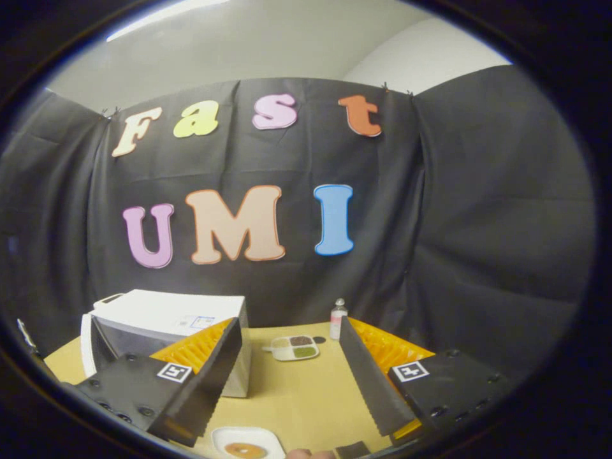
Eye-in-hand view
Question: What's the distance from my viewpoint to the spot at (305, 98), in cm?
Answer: approx. 72.6 cm

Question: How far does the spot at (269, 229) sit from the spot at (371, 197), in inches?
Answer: approx. 17.2 in

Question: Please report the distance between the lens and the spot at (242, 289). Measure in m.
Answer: approx. 0.719 m

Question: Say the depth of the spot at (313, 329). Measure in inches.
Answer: approx. 29.1 in

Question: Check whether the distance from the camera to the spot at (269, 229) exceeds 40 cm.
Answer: yes

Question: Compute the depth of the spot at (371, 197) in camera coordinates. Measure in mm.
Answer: approx. 805 mm

